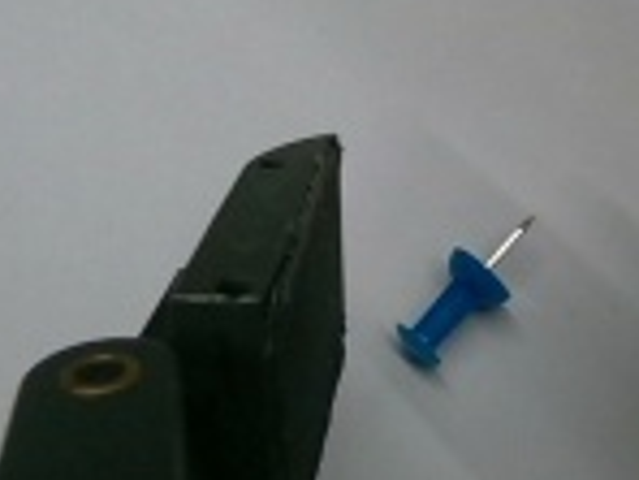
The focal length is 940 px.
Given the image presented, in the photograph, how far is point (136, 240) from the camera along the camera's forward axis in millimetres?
132

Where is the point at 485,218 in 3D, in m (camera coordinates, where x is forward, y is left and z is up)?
(0.123, -0.022, 0.003)

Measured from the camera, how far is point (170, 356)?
71mm

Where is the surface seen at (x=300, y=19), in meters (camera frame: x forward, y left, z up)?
(0.143, 0.003, 0.034)

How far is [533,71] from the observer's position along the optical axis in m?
0.13

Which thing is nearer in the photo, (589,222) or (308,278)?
(308,278)

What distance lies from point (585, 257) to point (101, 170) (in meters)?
0.07

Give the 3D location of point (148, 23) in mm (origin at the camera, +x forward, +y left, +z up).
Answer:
(148, 26, 34)

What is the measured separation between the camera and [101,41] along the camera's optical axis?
0.15m

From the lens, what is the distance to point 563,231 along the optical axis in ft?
0.39

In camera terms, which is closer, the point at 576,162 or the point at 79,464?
the point at 79,464

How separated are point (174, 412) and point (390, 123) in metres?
0.08

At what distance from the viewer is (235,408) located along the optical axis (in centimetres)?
7.2

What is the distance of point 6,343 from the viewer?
0.423 feet

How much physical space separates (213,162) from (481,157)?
3.8cm

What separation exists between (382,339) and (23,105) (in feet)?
0.22

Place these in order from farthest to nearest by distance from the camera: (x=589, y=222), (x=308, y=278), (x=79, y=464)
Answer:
(x=589, y=222) > (x=308, y=278) > (x=79, y=464)

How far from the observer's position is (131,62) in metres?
0.15

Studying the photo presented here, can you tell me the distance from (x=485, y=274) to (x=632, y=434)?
26 mm

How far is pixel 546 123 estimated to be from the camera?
12.7cm

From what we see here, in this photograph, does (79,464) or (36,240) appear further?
(36,240)

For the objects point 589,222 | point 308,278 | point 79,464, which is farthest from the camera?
point 589,222
